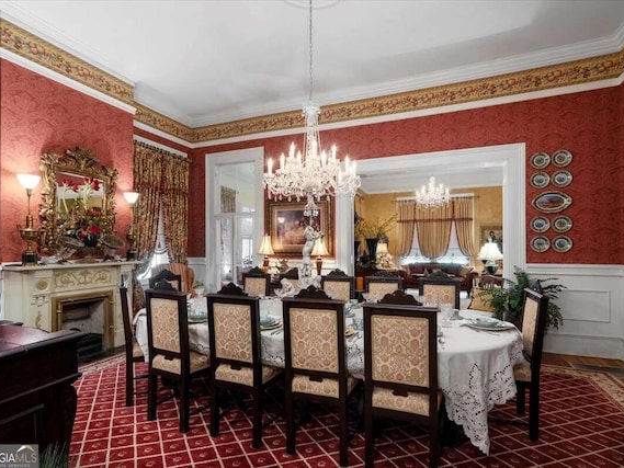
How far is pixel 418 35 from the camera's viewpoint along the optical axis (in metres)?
3.86

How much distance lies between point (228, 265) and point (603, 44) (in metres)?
6.35

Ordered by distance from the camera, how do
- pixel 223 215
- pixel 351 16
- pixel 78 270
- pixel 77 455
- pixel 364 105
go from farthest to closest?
pixel 223 215, pixel 364 105, pixel 78 270, pixel 351 16, pixel 77 455

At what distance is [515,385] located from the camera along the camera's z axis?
229 centimetres

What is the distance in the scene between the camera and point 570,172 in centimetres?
422

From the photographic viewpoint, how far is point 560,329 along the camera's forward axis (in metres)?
4.26

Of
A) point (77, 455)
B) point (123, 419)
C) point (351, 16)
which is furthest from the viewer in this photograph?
point (351, 16)

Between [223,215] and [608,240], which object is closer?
[608,240]

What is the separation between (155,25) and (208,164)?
2933 millimetres

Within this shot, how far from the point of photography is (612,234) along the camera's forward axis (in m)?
4.05

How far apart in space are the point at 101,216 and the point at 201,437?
325 centimetres

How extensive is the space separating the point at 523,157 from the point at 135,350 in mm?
4891

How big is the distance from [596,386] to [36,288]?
5703 millimetres

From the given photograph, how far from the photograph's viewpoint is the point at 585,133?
13.7 ft

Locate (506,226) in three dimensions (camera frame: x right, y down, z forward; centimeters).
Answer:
(257, -10, 458)

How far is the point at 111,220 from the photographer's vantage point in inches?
187

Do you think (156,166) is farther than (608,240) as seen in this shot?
Yes

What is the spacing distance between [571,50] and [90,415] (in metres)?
6.20

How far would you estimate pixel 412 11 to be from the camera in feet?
11.3

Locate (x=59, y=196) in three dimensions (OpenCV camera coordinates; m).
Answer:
(-2.94, -0.44, 4.14)

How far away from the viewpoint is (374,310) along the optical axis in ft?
6.67

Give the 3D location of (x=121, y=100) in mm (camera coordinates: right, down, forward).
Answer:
(-2630, -1847, 4888)

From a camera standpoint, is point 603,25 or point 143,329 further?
point 603,25
